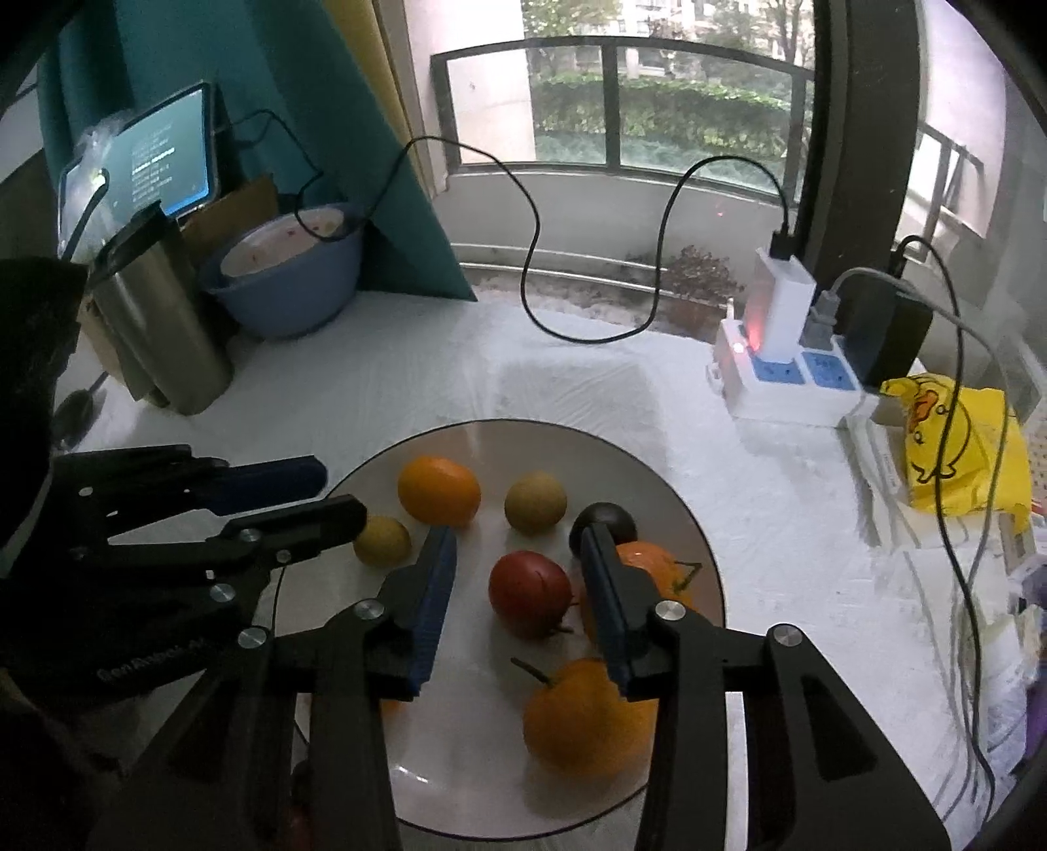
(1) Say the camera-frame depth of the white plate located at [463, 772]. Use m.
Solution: Approximately 0.107 m.
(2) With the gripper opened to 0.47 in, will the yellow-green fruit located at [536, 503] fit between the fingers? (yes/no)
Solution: No
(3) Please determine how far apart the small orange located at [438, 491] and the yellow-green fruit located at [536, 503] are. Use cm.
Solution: Somewhere around 4.1 cm.
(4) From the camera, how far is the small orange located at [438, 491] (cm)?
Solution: About 16.4 cm.
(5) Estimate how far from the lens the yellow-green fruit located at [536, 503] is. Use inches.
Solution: The depth is 6.5 in.
